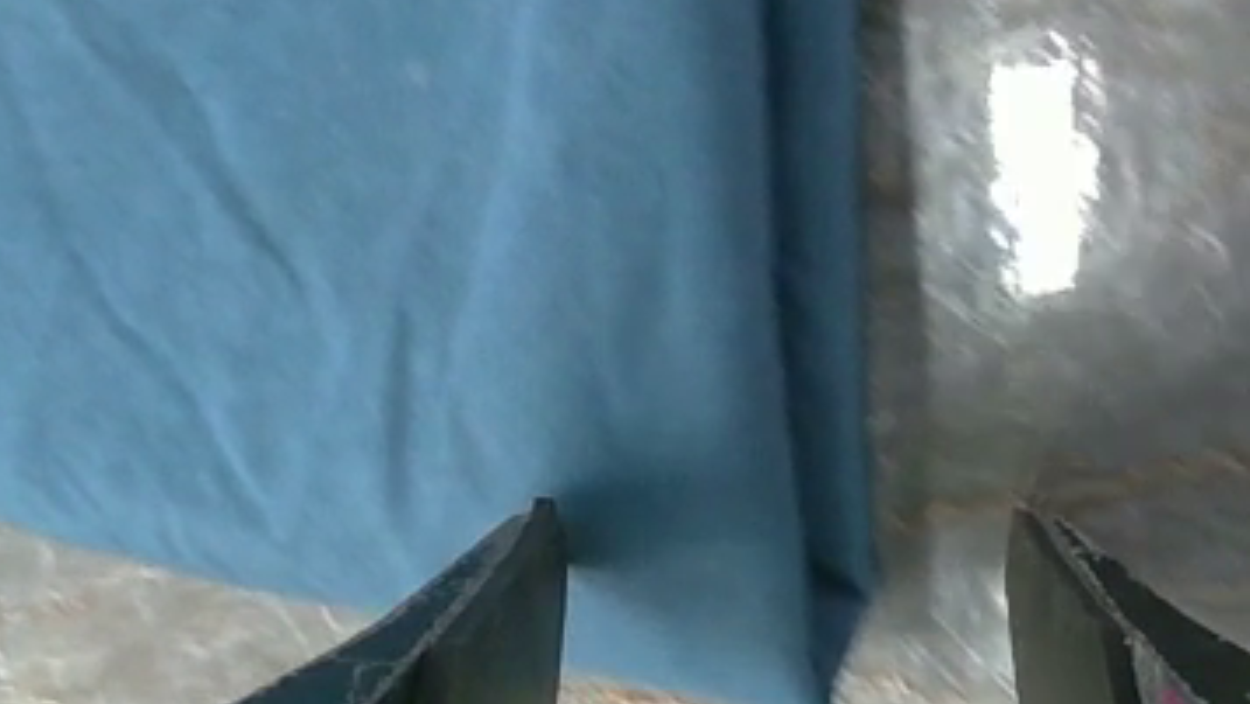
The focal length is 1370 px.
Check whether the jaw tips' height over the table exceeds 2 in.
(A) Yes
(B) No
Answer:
(B) No
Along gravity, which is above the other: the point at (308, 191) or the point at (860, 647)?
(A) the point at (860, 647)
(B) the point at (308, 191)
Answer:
(B) the point at (308, 191)
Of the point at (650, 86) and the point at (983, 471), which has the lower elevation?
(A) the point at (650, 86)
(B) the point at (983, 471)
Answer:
(B) the point at (983, 471)
